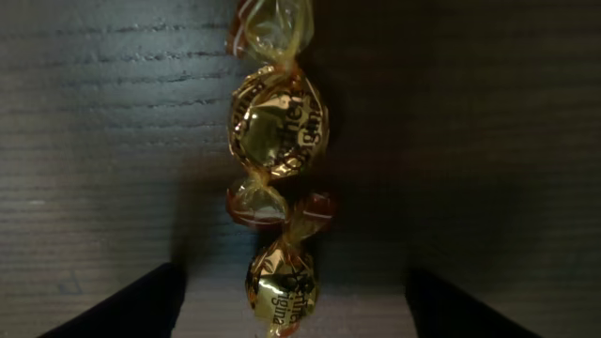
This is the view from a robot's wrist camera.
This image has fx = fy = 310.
(1) What's the range from the camera to point <47, 132>?
1: 0.159 m
2: 0.039 m
3: 0.079 m
Solution: 3
(2) camera to point <185, 287> distance pls
1: 0.140 m
2: 0.197 m
3: 0.277 m
4: 0.099 m
Solution: 4
(3) Could you tell me how far apart point <47, 132> and point <185, 287> really are?
1: 0.101 m
2: 0.035 m
3: 0.059 m
4: 0.172 m
Solution: 3
(4) Point <453, 73> or point <331, 279>, farther from camera?
1: point <453, 73>
2: point <331, 279>
Solution: 2
(5) What's the depth to point <559, 95>?
1: 0.075 m
2: 0.448 m
3: 0.136 m
4: 0.247 m
Solution: 1
